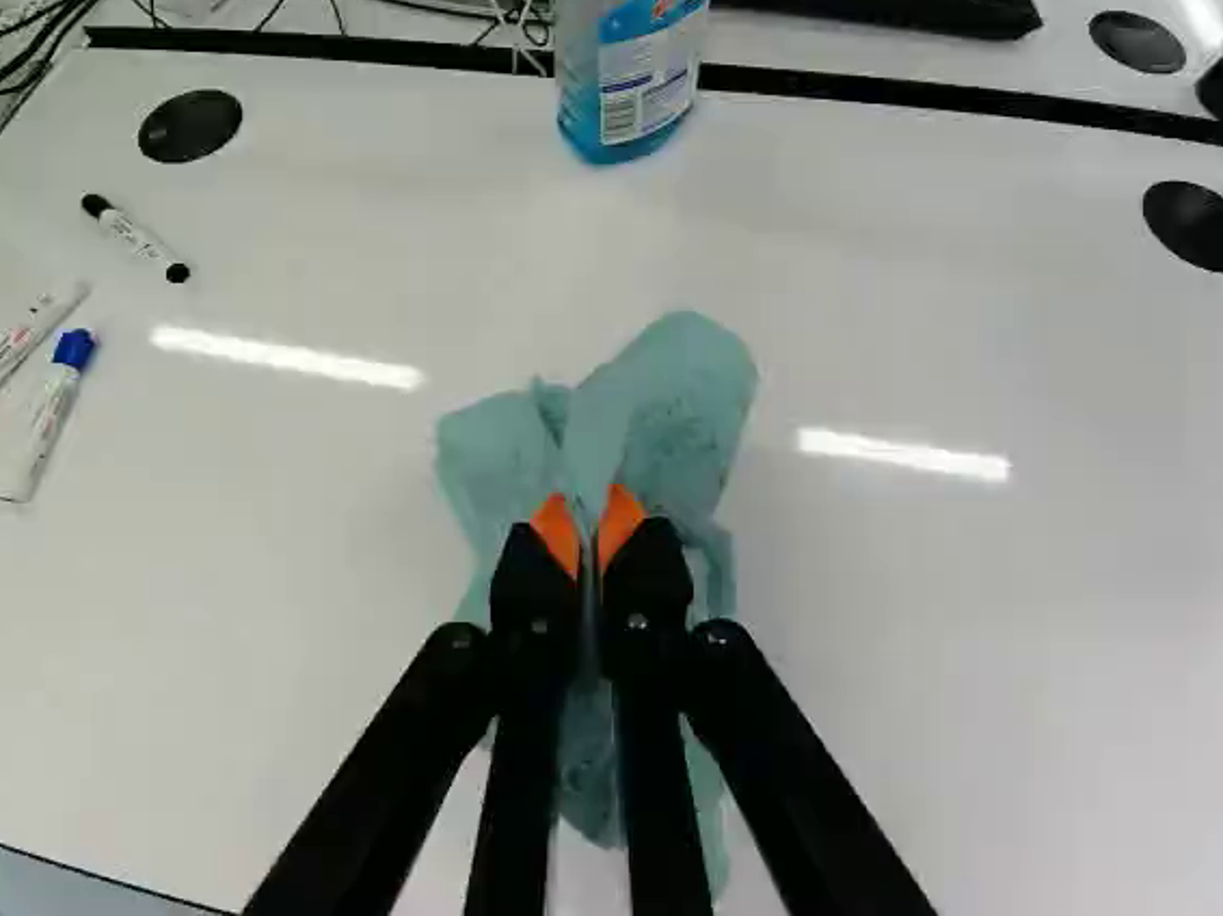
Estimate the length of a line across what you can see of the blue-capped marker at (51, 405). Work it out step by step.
True span ≈ 12.0 cm
Edges: (12, 500), (84, 328)
Span in the image = sqrt((84 - 12)^2 + (500 - 328)^2) = 186 px
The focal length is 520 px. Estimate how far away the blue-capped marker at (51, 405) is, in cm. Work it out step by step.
Depth = focal length * true span / span in the image = 520 * 12.0 / 186 = 33.5 cm
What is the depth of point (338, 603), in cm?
29.5
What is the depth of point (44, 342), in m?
0.365
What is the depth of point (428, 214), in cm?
40.4
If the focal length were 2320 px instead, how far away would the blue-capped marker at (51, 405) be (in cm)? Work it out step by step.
Depth = focal length * true span / span in the image = 2320 * 12.0 / 186 = 149.7 cm
